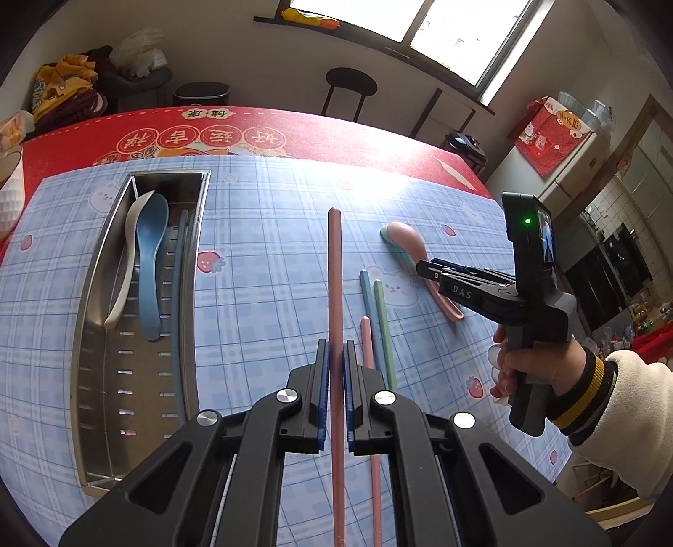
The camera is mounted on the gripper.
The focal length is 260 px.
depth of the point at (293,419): 7.1 cm
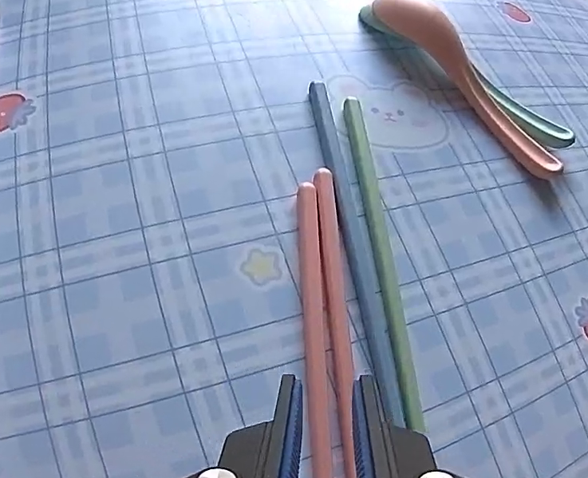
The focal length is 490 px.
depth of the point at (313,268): 18.5 cm
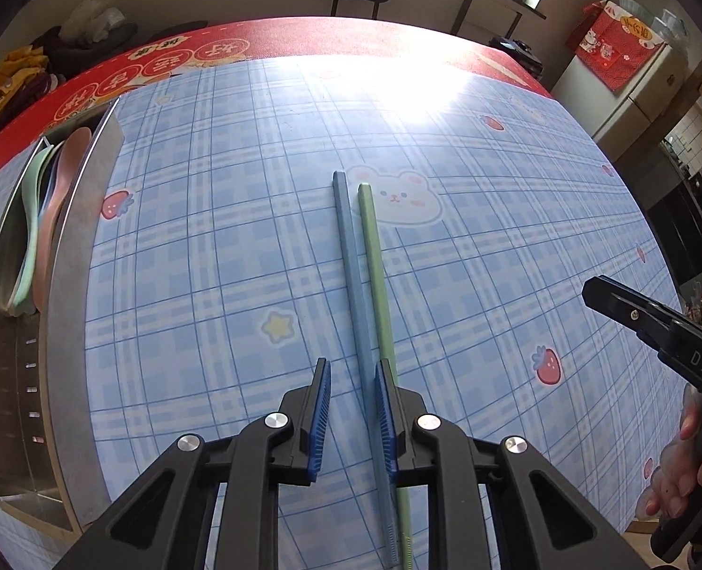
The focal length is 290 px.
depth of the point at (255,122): 18.7 cm
